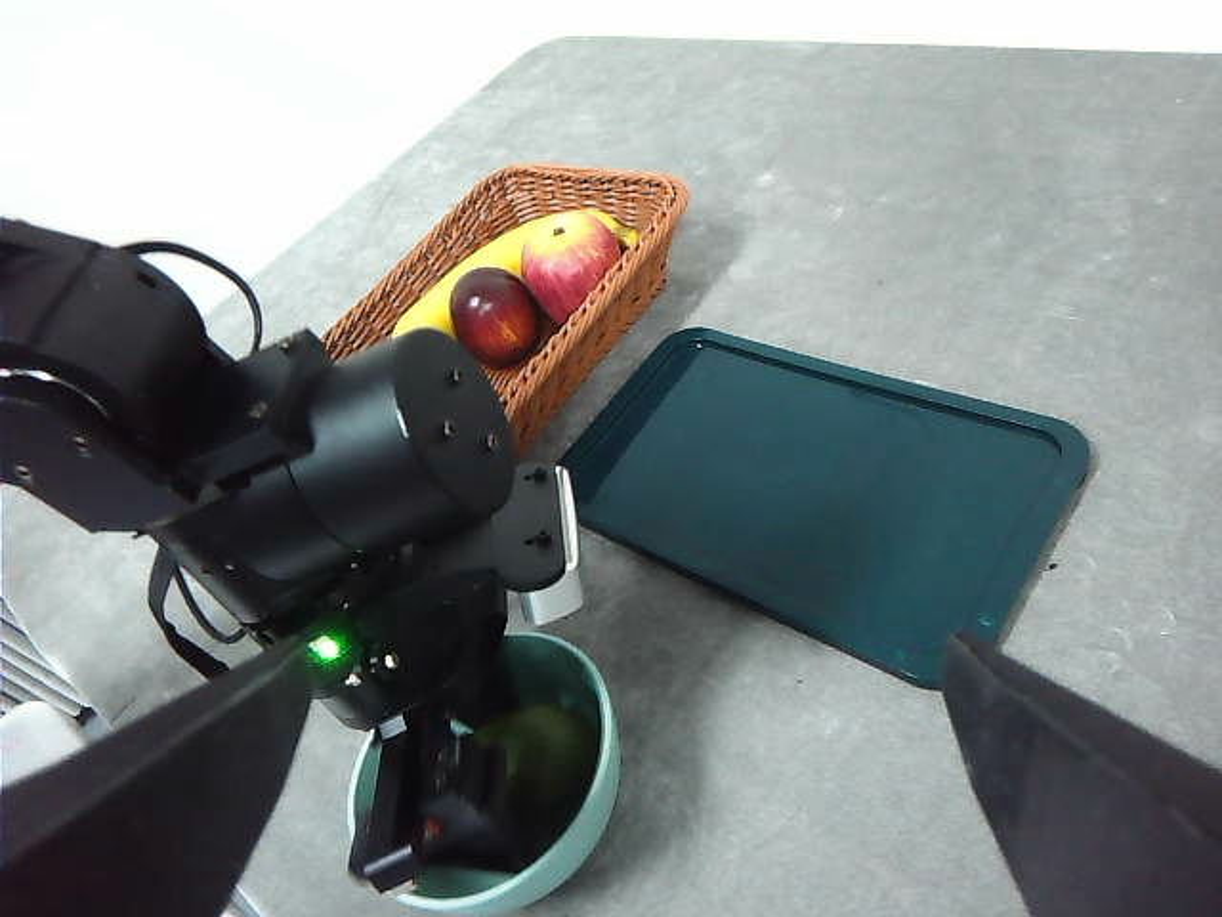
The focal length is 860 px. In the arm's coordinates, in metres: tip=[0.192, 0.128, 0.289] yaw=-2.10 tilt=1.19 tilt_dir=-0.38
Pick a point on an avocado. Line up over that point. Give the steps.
Avocado: at (541, 749)
Spot straight below the gripper: below the image
Error right in the image ~ -0.106 m
Error up in the image ~ 0.098 m
Image right, in the arm's axes = (cos(yaw), sin(yaw)) = (cos(-2.10), sin(-2.10)) = (-0.505, -0.863)
Image up, in the arm's axes = (-sin(yaw), cos(yaw)) = (0.863, -0.505)
Move = error right * image right + error up * image up = -0.106 * (-0.505, -0.863) + 0.098 * (0.863, -0.505) = (0.138, 0.042) m
New position = tip + move = (0.192, 0.128) + (0.138, 0.042) = (0.330, 0.170) m
Length of the move = sqrt(0.138**2 + 0.042**2) = 0.144 m
Lined up to begin with (within 0.02 m)? 0.144 >= 0.02, so no
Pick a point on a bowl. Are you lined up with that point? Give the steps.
Bowl: at (590, 807)
Spot straight below the gripper: below the image
Error right in the image ~ -0.082 m
Error up in the image ~ 0.071 m
Image right, in the arm's axes = (cos(yaw), sin(yaw)) = (cos(-2.10), sin(-2.10)) = (-0.505, -0.863)
Image up, in the arm's axes = (-sin(yaw), cos(yaw)) = (0.863, -0.505)
Move = error right * image right + error up * image up = -0.082 * (-0.505, -0.863) + 0.071 * (0.863, -0.505) = (0.103, 0.035) m
New position = tip + move = (0.192, 0.128) + (0.103, 0.035) = (0.295, 0.163) m
Length of the move = sqrt(0.103**2 + 0.035**2) = 0.109 m
Lined up (within 0.02 m)? 0.109 >= 0.02, so no
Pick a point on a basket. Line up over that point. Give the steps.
Basket: at (571, 363)
Spot straight below the gripper: below the image
Error right in the image ~ -0.112 m
Error up in the image ~ 0.364 m
Image right, in the arm's axes = (cos(yaw), sin(yaw)) = (cos(-2.10), sin(-2.10)) = (-0.505, -0.863)
Image up, in the arm's axes = (-sin(yaw), cos(yaw)) = (0.863, -0.505)
Move = error right * image right + error up * image up = -0.112 * (-0.505, -0.863) + 0.364 * (0.863, -0.505) = (0.371, -0.087) m
New position = tip + move = (0.192, 0.128) + (0.371, -0.087) = (0.563, 0.041) m
Length of the move = sqrt(0.371**2 + (-0.087)**2) = 0.381 m
Lined up to begin with (within 0.02 m)? 0.381 >= 0.02, so no
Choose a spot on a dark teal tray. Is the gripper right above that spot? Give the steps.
Dark teal tray: at (821, 497)
Spot straight below the gripper: below the image
Error right in the image ~ 0.022 m
Error up in the image ~ 0.244 m
Image right, in the arm's axes = (cos(yaw), sin(yaw)) = (cos(-2.10), sin(-2.10)) = (-0.505, -0.863)
Image up, in the arm's axes = (-sin(yaw), cos(yaw)) = (0.863, -0.505)
Move = error right * image right + error up * image up = 0.022 * (-0.505, -0.863) + 0.244 * (0.863, -0.505) = (0.199, -0.142) m
New position = tip + move = (0.192, 0.128) + (0.199, -0.142) = (0.391, -0.014) m
Length of the move = sqrt(0.199**2 + (-0.142)**2) = 0.244 m
Lined up (within 0.02 m)? 0.244 >= 0.02, so no
